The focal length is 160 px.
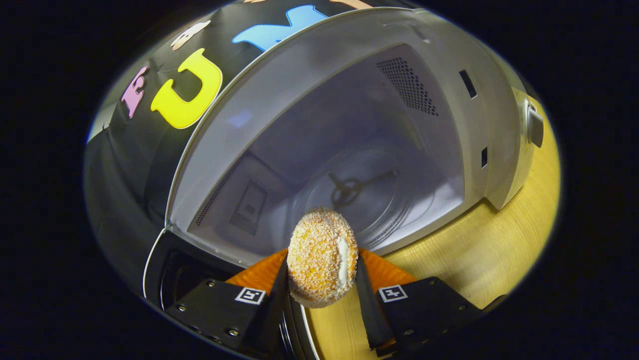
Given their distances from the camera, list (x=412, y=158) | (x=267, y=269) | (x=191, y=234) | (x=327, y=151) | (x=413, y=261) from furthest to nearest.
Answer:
(x=327, y=151) → (x=412, y=158) → (x=413, y=261) → (x=191, y=234) → (x=267, y=269)

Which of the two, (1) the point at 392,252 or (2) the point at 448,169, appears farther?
(1) the point at 392,252

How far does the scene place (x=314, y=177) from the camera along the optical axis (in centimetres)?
35.0

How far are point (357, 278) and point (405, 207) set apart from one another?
116 millimetres

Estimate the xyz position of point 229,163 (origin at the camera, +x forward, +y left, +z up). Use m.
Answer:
(0.084, 0.055, 0.014)

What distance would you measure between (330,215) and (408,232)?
0.091 metres

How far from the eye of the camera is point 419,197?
0.164 m

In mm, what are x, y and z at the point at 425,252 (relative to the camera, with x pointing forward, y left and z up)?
(144, -125, -92)

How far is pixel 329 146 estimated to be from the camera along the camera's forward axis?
0.338m

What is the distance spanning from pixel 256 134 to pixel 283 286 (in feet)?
0.366

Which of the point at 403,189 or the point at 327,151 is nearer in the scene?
the point at 403,189

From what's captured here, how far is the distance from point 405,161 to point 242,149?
0.224 metres

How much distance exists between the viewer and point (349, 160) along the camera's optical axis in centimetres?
31.2

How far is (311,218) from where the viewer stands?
0.123 meters

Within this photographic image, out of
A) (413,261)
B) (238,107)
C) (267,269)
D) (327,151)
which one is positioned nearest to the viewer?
(238,107)

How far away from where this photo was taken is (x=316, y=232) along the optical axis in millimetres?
113

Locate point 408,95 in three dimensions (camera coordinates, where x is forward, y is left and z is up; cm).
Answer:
(10.7, -7.9, 9.1)

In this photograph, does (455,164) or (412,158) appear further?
(412,158)

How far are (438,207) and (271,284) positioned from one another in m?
0.172

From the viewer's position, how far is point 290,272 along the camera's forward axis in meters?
0.101

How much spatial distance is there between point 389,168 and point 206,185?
23.7 cm

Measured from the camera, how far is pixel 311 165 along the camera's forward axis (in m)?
0.365

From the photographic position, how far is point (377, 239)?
16.7 centimetres
